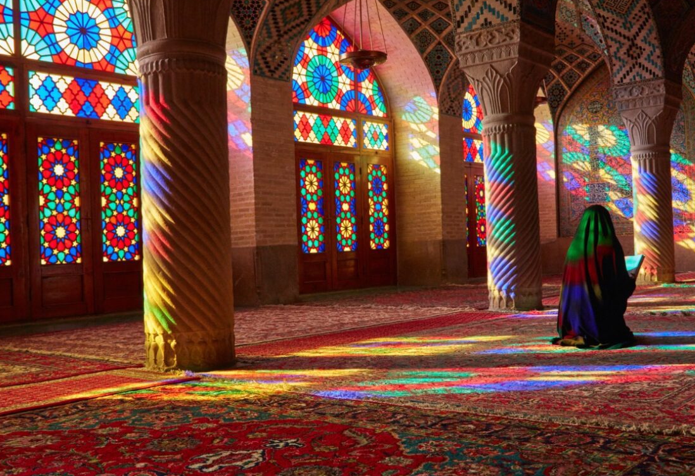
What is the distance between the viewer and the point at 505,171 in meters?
9.23

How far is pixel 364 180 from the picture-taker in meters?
14.9

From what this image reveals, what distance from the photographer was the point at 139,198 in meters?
11.5

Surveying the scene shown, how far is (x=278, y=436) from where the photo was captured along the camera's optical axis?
3.46m

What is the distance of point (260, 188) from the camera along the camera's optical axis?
12.1m

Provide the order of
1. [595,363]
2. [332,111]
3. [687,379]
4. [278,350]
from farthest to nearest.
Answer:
[332,111], [278,350], [595,363], [687,379]

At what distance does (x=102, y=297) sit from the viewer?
1088 cm

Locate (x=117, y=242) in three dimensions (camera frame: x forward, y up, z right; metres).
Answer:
(11.08, -0.07, -3.19)

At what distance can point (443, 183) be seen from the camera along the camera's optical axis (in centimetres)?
1515

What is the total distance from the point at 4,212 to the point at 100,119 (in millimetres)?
1927

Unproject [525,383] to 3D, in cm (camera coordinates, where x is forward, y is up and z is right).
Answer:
(450, -86, 105)

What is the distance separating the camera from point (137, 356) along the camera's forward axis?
257 inches

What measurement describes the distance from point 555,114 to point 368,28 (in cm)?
600

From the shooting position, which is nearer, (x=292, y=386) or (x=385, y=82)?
(x=292, y=386)

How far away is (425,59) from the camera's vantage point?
15050 mm

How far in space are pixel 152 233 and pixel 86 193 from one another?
564 centimetres

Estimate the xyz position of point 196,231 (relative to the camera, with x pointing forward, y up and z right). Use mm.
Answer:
(5550, 44, -1054)

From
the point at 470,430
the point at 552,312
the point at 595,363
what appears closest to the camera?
the point at 470,430

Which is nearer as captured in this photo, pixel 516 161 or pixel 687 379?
pixel 687 379

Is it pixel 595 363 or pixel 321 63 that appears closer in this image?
pixel 595 363

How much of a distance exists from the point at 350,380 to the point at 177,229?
1650 mm

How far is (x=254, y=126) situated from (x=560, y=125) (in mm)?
9238

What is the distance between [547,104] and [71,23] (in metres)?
11.5
